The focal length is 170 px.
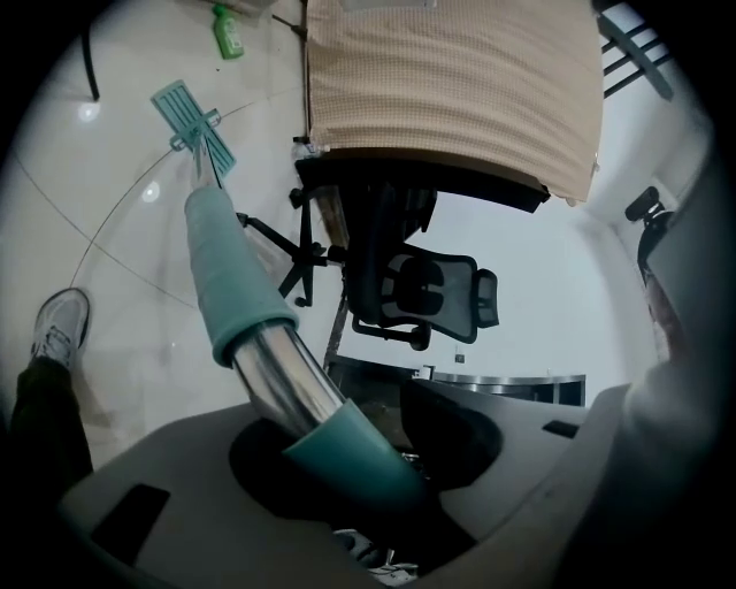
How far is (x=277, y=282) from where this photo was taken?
0.809 meters

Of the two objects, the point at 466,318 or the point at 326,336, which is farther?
the point at 326,336

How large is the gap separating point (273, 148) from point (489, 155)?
1.024 metres

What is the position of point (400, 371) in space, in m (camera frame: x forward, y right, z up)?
(1.533, 0.307, -0.725)

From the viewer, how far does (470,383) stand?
1.424m

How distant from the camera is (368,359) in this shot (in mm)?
1597

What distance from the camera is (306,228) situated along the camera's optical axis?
76.7 cm

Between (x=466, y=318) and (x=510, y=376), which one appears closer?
(x=466, y=318)

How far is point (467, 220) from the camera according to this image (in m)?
2.047

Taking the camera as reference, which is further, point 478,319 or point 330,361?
point 330,361

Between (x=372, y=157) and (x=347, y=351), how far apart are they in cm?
154.7

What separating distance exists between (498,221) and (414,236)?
4.302 feet

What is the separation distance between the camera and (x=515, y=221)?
6.542ft

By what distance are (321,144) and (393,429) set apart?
2.286 m

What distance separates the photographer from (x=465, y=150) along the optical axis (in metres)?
0.644

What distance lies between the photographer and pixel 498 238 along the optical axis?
1.918 m

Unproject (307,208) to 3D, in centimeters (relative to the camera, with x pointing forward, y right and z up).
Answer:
(77.4, -29.5, 41.7)

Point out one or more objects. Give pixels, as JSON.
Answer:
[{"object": "teal sleeve", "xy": [247, 311]}]
